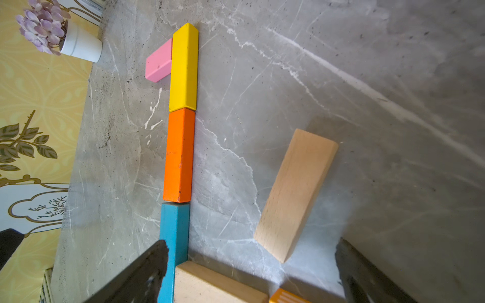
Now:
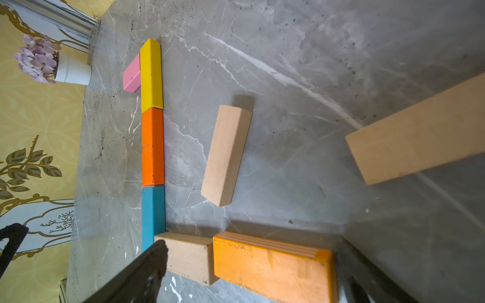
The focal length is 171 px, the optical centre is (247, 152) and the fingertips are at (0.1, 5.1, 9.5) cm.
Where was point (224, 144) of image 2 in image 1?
[300, 184]
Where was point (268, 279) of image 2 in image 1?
out of view
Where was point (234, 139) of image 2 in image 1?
[317, 181]
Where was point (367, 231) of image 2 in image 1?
out of view
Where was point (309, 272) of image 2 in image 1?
out of view
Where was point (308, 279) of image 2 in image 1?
out of view
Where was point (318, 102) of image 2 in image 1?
[464, 157]
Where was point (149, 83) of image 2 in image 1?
[183, 77]
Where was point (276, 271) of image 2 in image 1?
out of view
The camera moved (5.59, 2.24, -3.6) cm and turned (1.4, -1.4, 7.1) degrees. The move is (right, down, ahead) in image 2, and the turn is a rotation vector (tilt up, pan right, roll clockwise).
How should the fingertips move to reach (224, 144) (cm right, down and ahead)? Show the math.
Same point in image 1: (300, 184)
Lens distortion: small
Corrected for the turn = (300, 184) rotated by (-1.4, 1.4, -7.1) degrees = (309, 181)
Shift in x = 309 − 224 = 85 px
Pixels from centre = 309 − 247 = 62 px
Depth = (focal length × move right − pixels from centre × move ahead) ÷ shift = (171 × 5.59 − 62 × (-3.6)) ÷ 85 = (955.89 − (-223.2)) ÷ 85 = 1179.09 ÷ 85 = 13.9 cm
Right of the camera = (x − centre x) × depth ÷ focal length = (224 − 247) × 13.9 ÷ 171 = -1.9 cm
Down from the camera = (y − centre y) × depth ÷ focal length = (144 − 152) × 13.9 ÷ 171 = -0.7 cm
Offset = (right, down, depth) − fingertips = (-1.9, -0.7, 13.9) − (0.1, 5.1, 9.5) = (-2.0, -5.8, 4.4) cm
Between the fingers? no
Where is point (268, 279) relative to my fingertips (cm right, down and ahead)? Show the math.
Same point in image 1: out of view, so can't triangulate
Depth ≈ 10.9 cm
Right of the camera ≈ 1.3 cm
Down from the camera ≈ 7.6 cm
Offset = (right, down, depth) − fingertips = (1.3, 7.6, 10.9) − (0.1, 5.1, 9.5) = (1.2, 2.5, 1.4) cm
Between the fingers? no
